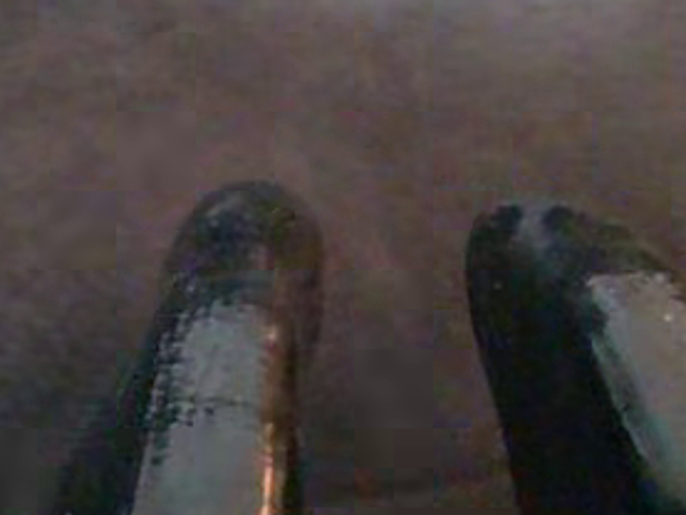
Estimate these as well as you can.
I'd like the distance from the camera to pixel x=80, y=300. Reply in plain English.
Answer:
Looks like 24.5 centimeters.
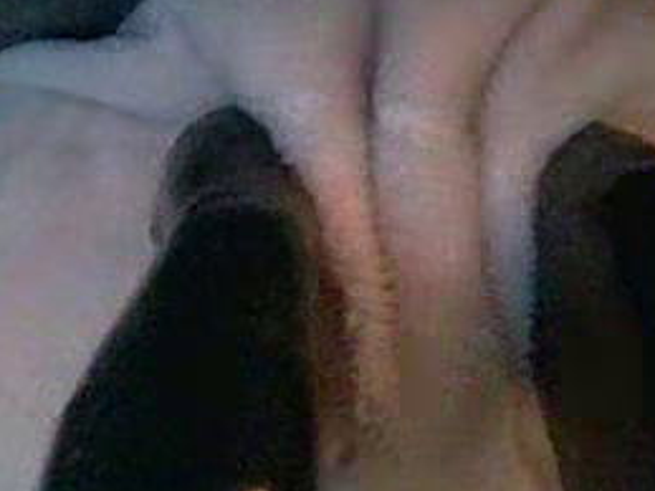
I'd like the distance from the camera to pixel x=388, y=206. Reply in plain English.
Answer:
Looks like 8.9 centimeters.
